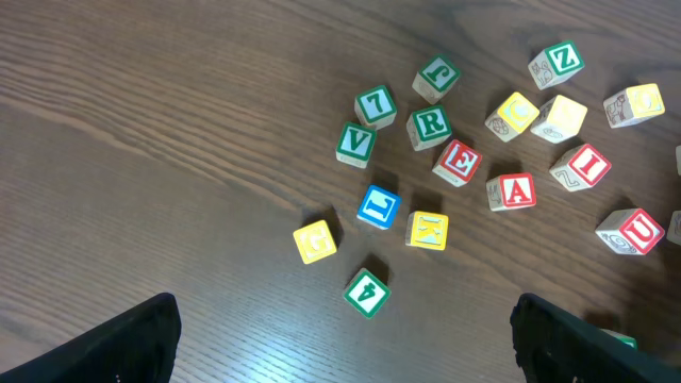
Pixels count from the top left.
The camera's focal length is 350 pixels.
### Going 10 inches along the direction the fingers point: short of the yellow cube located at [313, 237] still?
no

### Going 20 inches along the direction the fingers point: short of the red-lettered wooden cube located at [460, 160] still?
no

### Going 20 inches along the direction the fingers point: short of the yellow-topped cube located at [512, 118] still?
no

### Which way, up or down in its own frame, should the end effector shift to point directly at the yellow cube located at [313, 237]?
down

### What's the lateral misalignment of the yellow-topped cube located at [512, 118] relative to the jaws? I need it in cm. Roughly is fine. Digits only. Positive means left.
-15

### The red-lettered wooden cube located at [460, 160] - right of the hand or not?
yes

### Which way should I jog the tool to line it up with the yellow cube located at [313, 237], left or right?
left

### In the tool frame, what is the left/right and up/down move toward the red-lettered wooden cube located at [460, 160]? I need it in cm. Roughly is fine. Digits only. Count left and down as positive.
[-10, 4]

